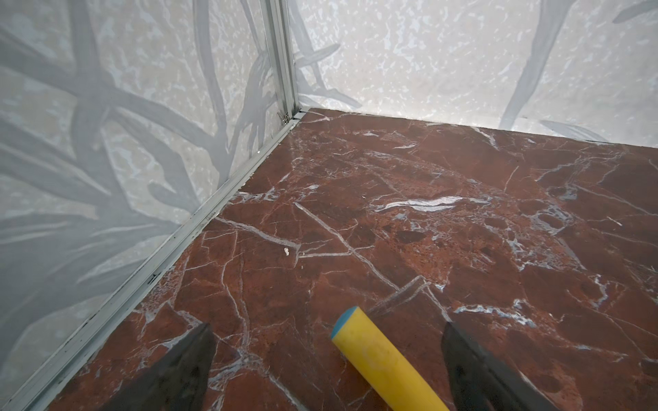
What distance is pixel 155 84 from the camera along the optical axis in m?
0.255

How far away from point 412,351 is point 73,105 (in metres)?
0.332

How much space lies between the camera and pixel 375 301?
0.613 feet

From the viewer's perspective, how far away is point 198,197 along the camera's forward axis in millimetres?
337

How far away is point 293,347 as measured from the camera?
0.548ft

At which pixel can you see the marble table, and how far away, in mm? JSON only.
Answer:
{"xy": [391, 213], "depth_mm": 249}

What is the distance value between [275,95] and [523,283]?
457mm

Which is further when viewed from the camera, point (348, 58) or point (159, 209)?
point (348, 58)

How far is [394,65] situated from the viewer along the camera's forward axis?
15.08 inches

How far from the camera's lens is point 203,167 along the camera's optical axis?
335 millimetres

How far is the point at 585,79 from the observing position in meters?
0.314

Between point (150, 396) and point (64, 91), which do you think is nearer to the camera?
point (150, 396)

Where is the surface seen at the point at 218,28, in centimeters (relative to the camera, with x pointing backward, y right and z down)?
(-31.1, -14.7, -22.3)

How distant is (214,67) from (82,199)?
0.704ft

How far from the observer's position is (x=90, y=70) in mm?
204

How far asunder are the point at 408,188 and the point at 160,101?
301 millimetres

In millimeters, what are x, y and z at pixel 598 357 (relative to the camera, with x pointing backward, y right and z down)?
(-154, 181, 96)

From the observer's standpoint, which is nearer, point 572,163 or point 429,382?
point 429,382
